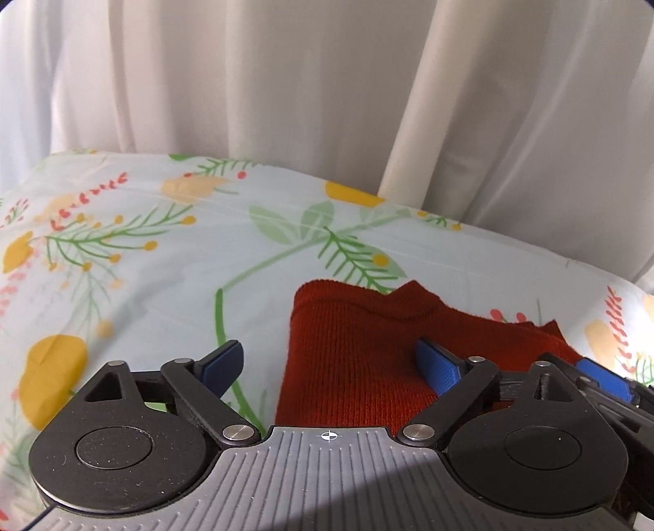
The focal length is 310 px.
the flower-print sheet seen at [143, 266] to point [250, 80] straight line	0.209 metres
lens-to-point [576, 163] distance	0.250 metres
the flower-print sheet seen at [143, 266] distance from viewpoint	0.208 metres
